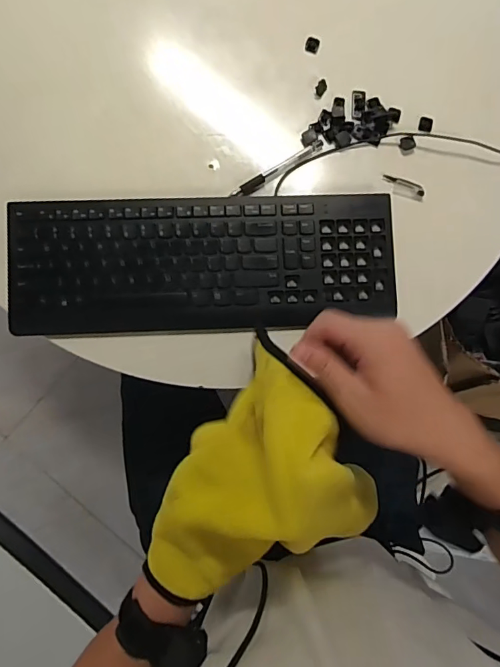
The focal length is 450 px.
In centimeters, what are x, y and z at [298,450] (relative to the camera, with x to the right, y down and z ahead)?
(3.7, 9.0, 34.6)

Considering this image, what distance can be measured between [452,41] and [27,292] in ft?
1.92

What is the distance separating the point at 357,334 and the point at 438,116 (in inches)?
14.37

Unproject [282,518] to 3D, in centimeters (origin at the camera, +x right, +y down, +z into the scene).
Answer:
(2.5, 14.2, 34.4)

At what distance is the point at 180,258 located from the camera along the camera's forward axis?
19.35 inches

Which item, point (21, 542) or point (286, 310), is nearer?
point (286, 310)

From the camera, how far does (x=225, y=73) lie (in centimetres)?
53.8

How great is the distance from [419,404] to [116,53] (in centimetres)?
50.9

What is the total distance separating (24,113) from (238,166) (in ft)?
0.81

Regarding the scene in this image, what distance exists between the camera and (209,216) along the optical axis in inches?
19.45

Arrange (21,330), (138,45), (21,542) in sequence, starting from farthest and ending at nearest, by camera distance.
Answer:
1. (21,542)
2. (138,45)
3. (21,330)

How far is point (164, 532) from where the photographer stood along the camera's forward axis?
0.41 metres

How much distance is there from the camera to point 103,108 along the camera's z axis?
517 mm

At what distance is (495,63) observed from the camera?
552 mm

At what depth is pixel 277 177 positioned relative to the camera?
51.9cm

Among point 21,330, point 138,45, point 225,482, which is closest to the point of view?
point 225,482

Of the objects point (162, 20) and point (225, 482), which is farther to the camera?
point (162, 20)

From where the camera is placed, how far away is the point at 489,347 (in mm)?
797

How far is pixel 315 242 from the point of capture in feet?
1.64

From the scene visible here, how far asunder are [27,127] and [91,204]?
11.6 centimetres

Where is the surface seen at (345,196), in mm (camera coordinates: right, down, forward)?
(108, -154, 509)

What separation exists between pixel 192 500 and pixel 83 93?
1.514 ft

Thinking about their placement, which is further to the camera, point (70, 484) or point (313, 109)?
point (70, 484)
